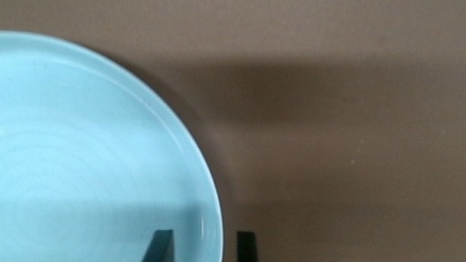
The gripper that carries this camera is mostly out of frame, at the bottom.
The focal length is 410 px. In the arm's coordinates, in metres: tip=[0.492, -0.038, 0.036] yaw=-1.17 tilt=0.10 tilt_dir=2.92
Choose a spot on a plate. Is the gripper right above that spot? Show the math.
Plate: pixel (41, 162)
Going straight down, the gripper lands at: (212, 226)
Offset right in the image ≈ -0.082 m
Offset up in the image ≈ 0.028 m
Image right, in the arm's axes = (cos(yaw), sin(yaw)) = (cos(-1.17), sin(-1.17)) = (0.390, -0.921)
Image up, in the arm's axes = (-sin(yaw), cos(yaw)) = (0.921, 0.390)
Move = offset right · image right + offset up · image up = -0.082 · (0.390, -0.921) + 0.028 · (0.921, 0.390) = (-0.006, 0.086) m
Goal = tip + move = (0.492, -0.038) + (-0.006, 0.086) = (0.486, 0.048) m
Distance to move = √((-0.006)² + 0.086²) = 0.086 m
Lined up (within 0.02 m)? 0.086 ≥ 0.02, so no
